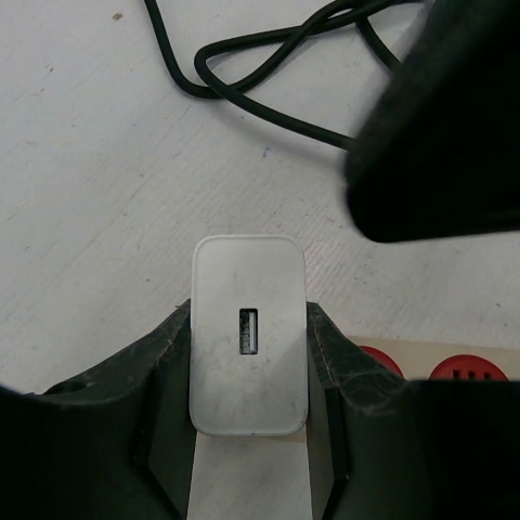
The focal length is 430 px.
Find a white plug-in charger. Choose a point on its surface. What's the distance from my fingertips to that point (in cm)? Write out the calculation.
Where the fingertips would meet: pixel (254, 312), depth ≈ 14.9 cm
White plug-in charger: pixel (248, 371), depth ≈ 11.2 cm
Ahead = object depth - fingertip depth = 11.2 - 14.9 = -3.7 cm
Right of the fingertips ≈ 0.0 cm
Down from the fingertips ≈ 1.1 cm
Distance = sqrt(ahead^2 + right^2 + down^2) = sqrt((-3.7)^2 + 0.0^2 + 1.1^2) = 3.9 cm
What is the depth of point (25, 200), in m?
0.237
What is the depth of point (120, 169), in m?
0.242
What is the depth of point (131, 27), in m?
0.271
